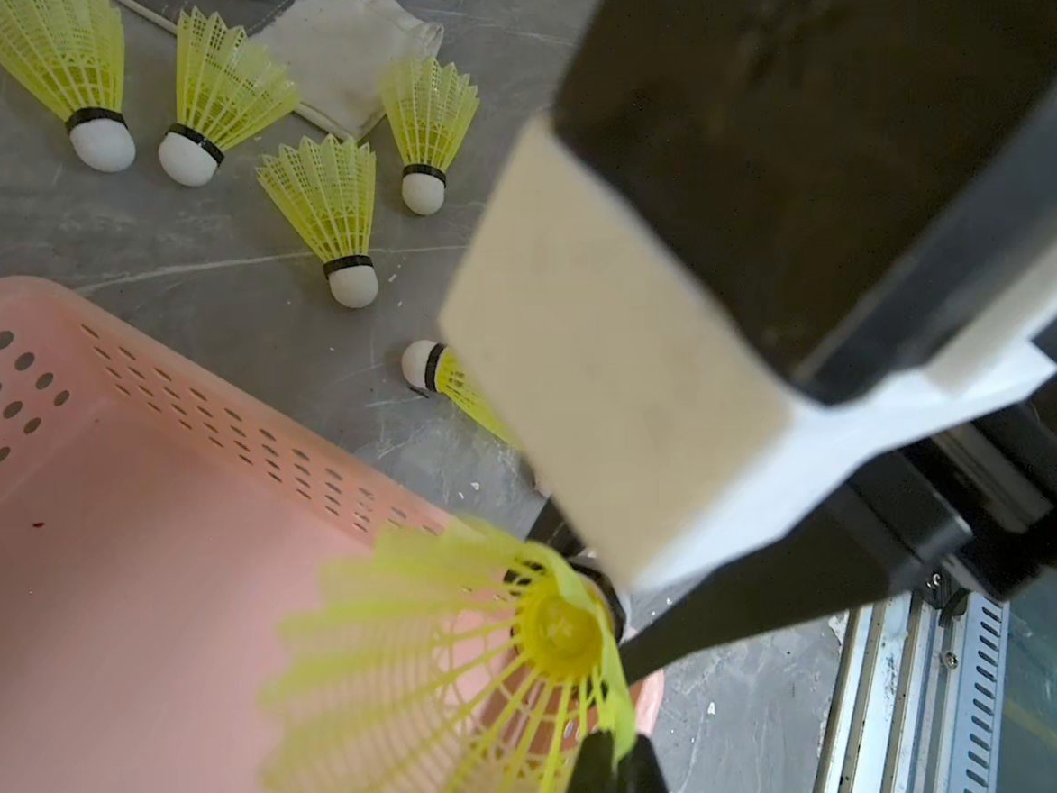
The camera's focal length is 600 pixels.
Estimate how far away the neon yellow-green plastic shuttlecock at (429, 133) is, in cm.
37.4
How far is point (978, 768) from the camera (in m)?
0.396
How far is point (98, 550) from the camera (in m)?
0.264
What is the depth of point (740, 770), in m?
0.345
